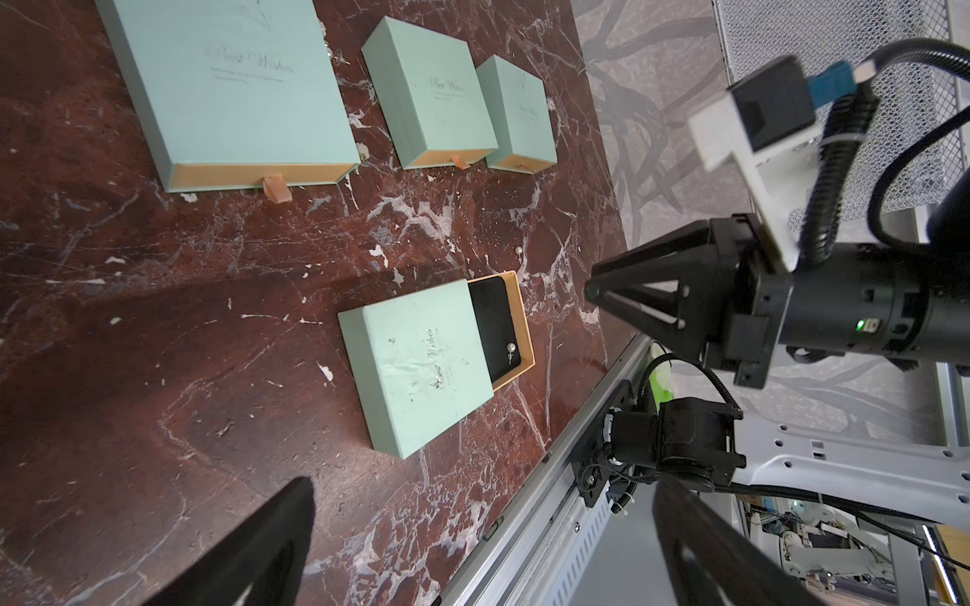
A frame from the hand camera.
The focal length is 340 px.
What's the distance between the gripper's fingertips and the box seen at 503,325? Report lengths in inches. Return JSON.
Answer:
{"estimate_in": 9.1}
